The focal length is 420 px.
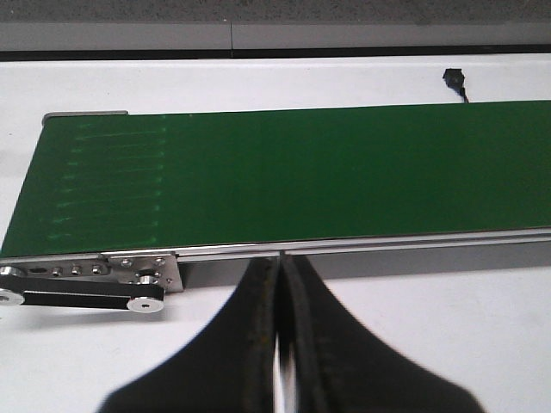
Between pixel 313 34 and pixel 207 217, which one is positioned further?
pixel 313 34

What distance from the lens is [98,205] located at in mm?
344

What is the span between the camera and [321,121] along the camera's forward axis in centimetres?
40.9

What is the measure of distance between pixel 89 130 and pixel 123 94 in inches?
5.77

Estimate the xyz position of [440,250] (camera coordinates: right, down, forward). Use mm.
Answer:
(158, 61, 409)

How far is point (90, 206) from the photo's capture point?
343 mm

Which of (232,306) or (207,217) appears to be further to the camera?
(207,217)

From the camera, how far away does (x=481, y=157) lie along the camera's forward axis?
1.266ft

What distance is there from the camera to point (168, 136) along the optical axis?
39.2cm

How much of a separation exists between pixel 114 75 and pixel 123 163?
8.98 inches

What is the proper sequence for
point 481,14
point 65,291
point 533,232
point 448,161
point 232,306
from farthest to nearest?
point 481,14
point 448,161
point 533,232
point 65,291
point 232,306

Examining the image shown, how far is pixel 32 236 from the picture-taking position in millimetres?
326

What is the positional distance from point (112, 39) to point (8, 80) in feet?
0.454

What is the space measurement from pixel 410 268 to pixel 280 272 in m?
0.317

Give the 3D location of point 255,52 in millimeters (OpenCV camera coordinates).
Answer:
(-29, -186, 583)

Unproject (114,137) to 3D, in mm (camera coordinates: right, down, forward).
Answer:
(-149, -46, 390)

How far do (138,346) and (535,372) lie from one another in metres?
0.321

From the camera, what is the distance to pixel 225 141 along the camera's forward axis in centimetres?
39.0

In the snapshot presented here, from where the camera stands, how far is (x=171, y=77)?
54.9cm

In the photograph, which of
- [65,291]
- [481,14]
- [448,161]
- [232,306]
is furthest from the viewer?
[481,14]

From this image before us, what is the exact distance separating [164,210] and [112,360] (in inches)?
4.90

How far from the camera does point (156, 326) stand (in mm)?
354

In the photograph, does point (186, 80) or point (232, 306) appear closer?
point (232, 306)
